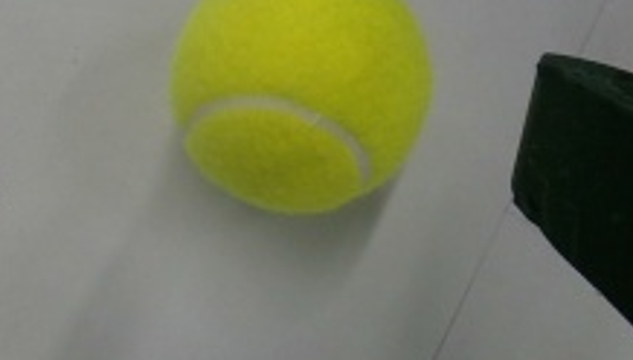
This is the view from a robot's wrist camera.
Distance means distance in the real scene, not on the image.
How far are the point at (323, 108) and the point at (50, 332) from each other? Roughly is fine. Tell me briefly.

I'd say 10 cm.

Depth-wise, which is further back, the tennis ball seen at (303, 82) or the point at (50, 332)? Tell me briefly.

It would be the point at (50, 332).

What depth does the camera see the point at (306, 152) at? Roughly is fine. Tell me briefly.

It's 14 cm away.

